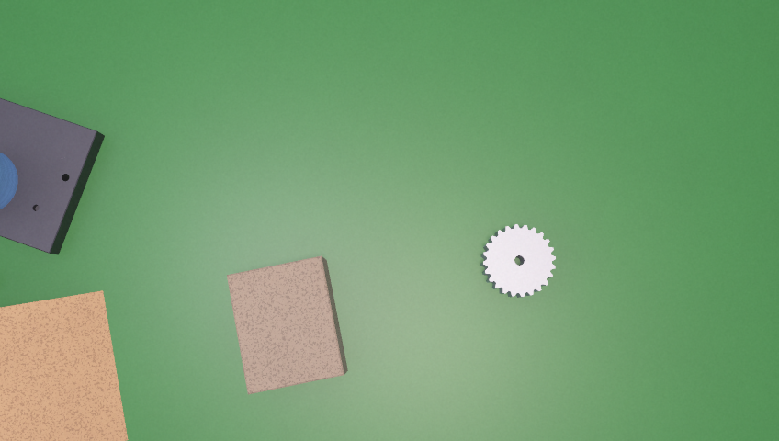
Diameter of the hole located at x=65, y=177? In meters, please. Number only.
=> 0.005
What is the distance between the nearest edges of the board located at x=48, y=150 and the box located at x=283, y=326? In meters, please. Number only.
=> 0.112
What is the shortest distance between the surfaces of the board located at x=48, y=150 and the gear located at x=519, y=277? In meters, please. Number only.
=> 0.251
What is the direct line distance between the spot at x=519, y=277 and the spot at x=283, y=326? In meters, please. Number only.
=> 0.144
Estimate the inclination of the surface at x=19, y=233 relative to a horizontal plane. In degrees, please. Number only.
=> 0
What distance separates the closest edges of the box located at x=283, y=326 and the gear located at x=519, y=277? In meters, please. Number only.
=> 0.093
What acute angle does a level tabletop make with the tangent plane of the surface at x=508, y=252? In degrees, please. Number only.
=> 0
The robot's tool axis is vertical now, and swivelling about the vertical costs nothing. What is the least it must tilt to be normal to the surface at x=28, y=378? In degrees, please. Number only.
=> 27
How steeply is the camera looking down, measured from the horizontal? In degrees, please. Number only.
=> 83
